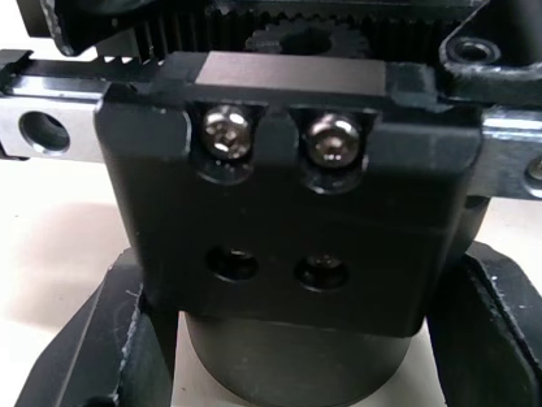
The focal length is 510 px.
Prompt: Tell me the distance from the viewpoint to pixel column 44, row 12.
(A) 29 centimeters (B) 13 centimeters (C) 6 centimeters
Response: (C) 6 centimeters

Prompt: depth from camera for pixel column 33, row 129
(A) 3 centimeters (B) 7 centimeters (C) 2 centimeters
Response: (B) 7 centimeters

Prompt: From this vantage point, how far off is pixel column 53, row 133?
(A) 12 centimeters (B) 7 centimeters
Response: (B) 7 centimeters

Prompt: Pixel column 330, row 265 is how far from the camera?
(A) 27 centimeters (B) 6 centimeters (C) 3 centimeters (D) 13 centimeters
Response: (B) 6 centimeters

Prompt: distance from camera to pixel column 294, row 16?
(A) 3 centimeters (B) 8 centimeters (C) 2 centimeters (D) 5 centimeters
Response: (B) 8 centimeters

